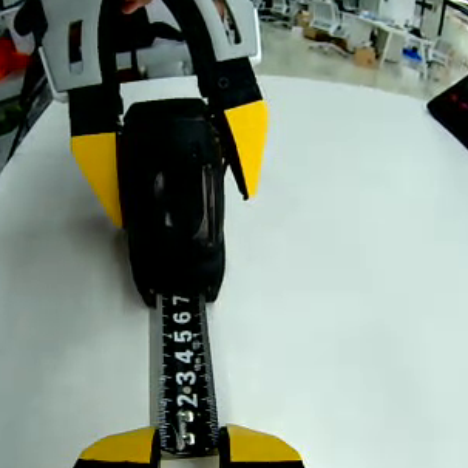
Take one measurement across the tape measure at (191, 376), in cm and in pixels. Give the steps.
Actual size ≈ 2.2 cm
Endpoints: (159, 376), (212, 376)
Size in pixels = 212 - 159 = 53 px
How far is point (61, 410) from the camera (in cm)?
13.2
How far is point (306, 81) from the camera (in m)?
0.403
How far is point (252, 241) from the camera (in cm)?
19.6
